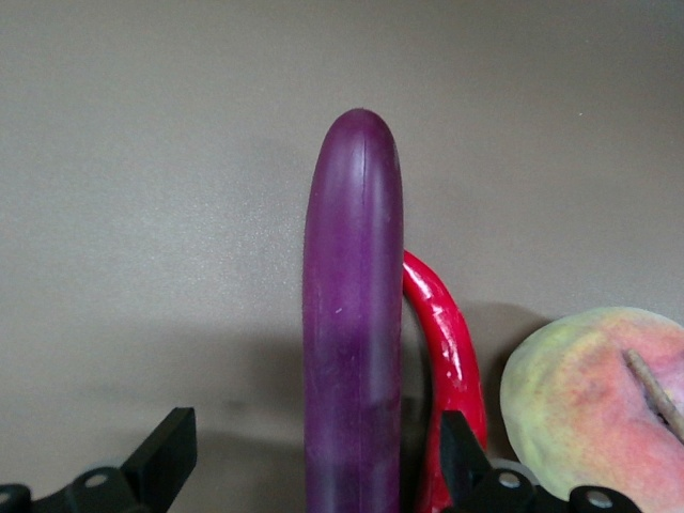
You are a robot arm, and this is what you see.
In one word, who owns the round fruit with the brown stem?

Unknown

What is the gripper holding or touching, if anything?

The gripper's jaws are open around the purple and red items, and it doesn't appear to be holding anything.

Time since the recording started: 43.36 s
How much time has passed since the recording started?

43.36 seconds have passed since the recording started.

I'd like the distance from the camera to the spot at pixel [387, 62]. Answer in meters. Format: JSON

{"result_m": 0.208}

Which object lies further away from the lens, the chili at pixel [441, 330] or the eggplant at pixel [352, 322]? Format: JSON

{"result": "chili"}

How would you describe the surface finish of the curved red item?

Smooth and glossy

